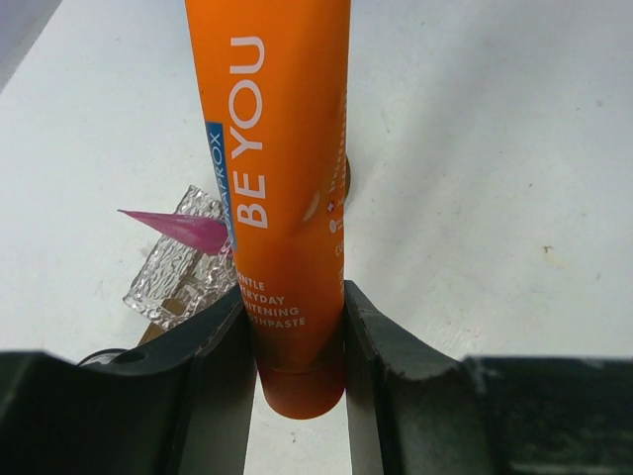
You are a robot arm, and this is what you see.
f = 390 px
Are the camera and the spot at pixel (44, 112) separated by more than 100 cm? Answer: No
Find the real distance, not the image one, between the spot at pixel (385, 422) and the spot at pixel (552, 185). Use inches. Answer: They're about 15 in apart.
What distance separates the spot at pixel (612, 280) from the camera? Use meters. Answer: 0.35 m or so.
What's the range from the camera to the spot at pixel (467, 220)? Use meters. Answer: Looks like 0.37 m.
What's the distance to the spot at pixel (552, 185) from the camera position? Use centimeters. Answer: The camera is 36 cm from the spot at pixel (552, 185).
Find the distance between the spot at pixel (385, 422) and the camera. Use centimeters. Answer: I'd estimate 5 cm.
